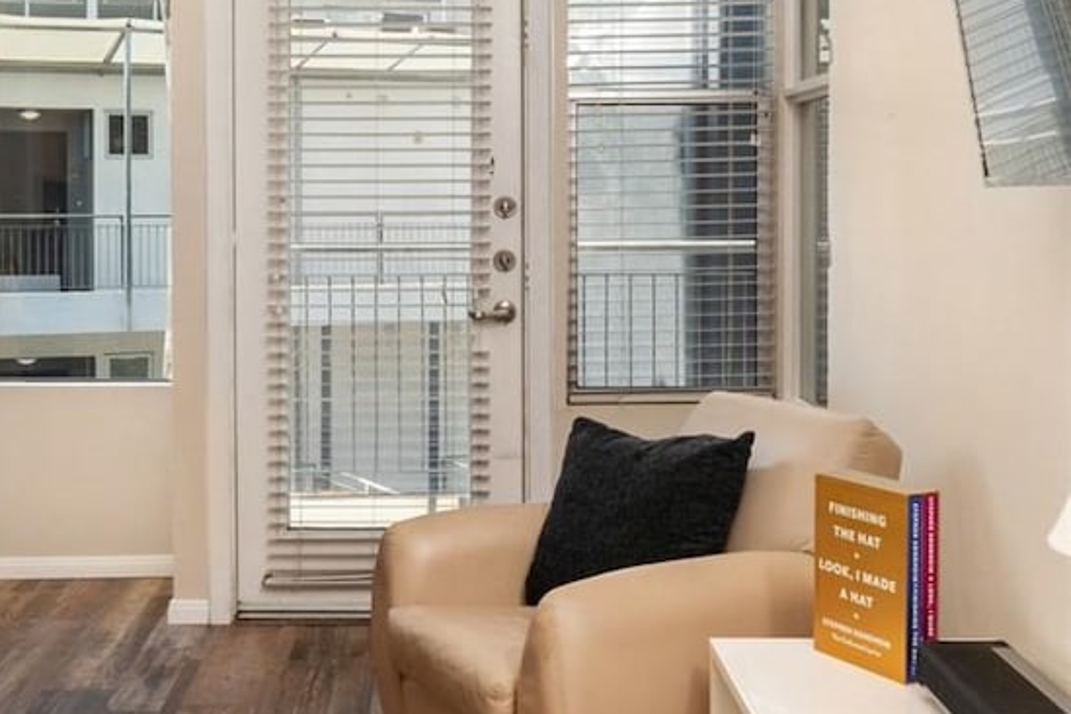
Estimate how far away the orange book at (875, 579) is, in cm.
215.0
